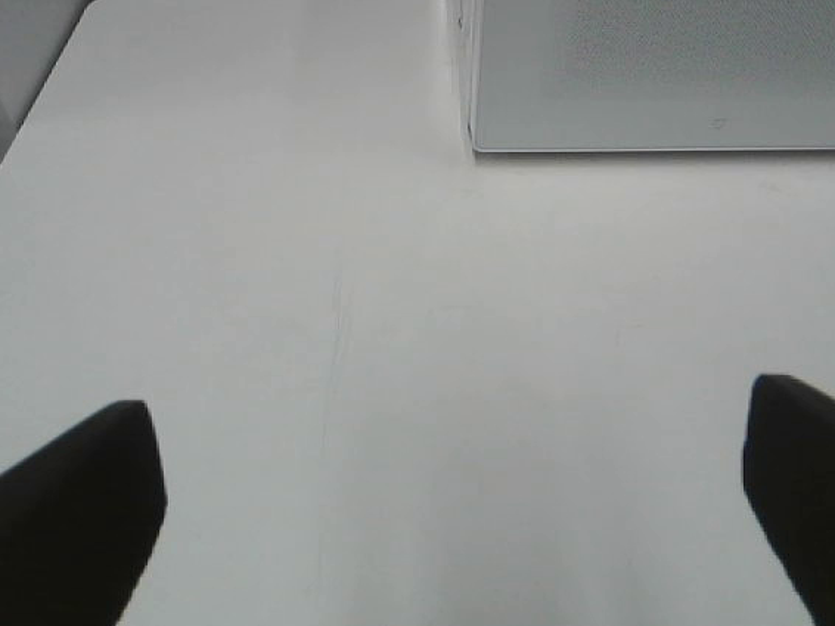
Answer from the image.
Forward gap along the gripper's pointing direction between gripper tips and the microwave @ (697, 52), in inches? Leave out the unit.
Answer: 15.2
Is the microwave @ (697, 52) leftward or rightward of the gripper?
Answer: right
